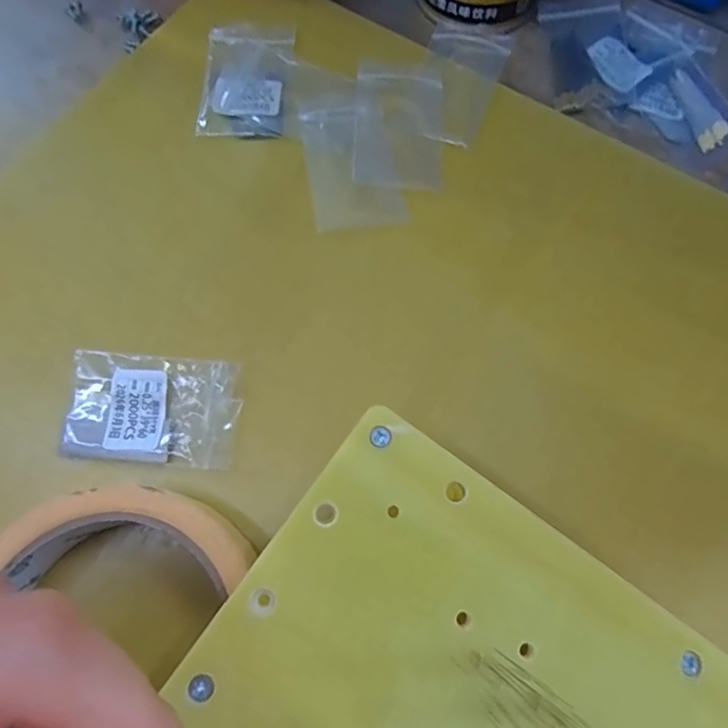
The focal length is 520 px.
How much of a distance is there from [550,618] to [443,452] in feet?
0.152

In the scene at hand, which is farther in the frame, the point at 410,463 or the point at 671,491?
the point at 671,491

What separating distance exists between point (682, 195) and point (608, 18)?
0.104m

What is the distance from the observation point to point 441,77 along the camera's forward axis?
0.240m

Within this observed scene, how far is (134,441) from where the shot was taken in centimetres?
19.0

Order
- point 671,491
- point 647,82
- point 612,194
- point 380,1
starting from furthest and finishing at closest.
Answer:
point 380,1 → point 647,82 → point 612,194 → point 671,491

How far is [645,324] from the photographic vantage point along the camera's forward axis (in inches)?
8.19

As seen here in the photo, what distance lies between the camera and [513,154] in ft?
0.750

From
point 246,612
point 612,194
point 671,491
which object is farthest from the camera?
point 612,194

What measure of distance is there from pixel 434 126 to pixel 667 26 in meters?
0.129

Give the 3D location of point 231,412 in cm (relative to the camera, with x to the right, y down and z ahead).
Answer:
(-4.8, 1.8, 19.1)

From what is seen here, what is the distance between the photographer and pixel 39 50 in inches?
10.23

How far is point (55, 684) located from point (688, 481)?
0.642 feet

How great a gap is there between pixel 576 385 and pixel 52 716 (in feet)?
0.590

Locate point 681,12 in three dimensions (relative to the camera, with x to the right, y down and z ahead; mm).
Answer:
(153, -169, 252)

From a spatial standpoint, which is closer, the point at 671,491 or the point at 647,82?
the point at 671,491

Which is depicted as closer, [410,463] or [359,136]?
[410,463]

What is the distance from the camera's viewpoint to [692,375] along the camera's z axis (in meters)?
0.201

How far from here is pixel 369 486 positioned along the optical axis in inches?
5.14

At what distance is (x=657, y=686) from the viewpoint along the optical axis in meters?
0.123

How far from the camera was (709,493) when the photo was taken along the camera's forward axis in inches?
7.28

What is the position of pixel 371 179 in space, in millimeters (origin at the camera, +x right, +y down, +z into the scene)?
(3, -78, 222)
